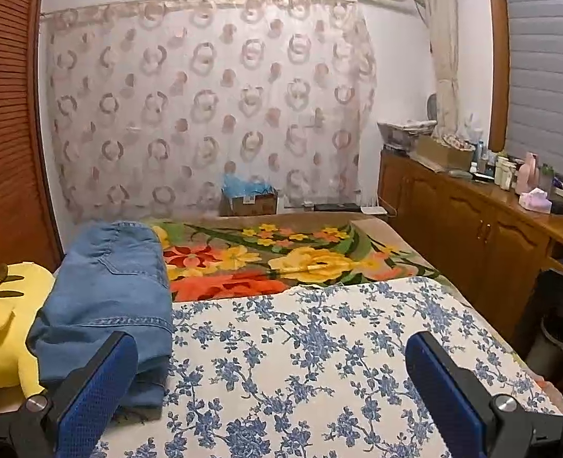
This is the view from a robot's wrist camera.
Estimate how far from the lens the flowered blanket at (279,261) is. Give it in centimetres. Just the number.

118.6

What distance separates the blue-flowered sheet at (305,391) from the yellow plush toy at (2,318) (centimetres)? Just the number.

58.2

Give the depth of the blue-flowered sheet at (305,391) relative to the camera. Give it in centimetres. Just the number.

35.1

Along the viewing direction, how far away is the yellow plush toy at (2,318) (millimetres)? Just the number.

441

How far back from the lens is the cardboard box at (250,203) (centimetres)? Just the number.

197.5

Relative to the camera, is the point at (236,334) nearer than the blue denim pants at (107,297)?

no

